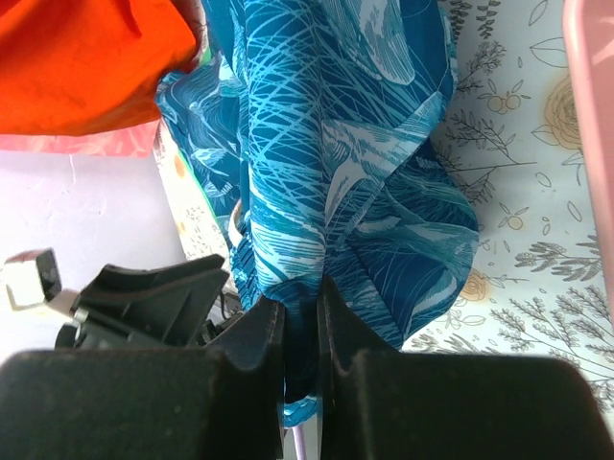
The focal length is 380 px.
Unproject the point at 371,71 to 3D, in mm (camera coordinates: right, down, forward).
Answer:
(28, -70, 161)

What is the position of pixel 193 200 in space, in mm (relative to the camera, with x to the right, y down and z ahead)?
(-203, -60, 672)

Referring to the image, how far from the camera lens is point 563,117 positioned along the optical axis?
205mm

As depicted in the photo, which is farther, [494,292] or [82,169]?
[82,169]

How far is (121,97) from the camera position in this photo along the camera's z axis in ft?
1.553

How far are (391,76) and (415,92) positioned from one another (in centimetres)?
1.4

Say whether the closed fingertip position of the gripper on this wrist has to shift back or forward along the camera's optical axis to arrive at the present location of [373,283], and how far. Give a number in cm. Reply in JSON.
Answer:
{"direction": "forward", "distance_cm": 2.0}

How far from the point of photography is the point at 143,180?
0.773 m

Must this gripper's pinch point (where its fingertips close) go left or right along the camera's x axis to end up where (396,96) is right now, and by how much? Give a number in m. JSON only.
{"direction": "right", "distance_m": 0.041}

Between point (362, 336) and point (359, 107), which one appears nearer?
point (362, 336)

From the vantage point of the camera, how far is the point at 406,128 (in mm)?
169

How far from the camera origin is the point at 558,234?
0.227 m

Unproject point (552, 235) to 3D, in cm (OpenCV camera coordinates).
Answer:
(15.1, 0.1, 23.0)

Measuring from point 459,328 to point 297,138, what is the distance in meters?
0.255

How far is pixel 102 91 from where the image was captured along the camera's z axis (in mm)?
470

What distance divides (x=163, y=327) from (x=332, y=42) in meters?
0.272

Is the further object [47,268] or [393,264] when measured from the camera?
[47,268]

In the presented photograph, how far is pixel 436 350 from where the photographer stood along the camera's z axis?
0.339 metres

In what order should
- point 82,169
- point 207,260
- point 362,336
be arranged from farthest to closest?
point 82,169
point 207,260
point 362,336

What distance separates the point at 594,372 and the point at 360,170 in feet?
0.703

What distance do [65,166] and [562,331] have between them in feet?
2.548

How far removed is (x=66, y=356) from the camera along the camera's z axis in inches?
1.32

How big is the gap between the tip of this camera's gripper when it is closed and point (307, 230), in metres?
0.039

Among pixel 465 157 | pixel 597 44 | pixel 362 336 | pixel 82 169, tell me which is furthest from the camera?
pixel 82 169

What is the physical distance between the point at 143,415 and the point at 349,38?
16.2 cm

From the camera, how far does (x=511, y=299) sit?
0.870 feet

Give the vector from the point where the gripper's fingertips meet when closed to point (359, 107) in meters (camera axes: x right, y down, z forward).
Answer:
(0.023, -0.072, 0.008)
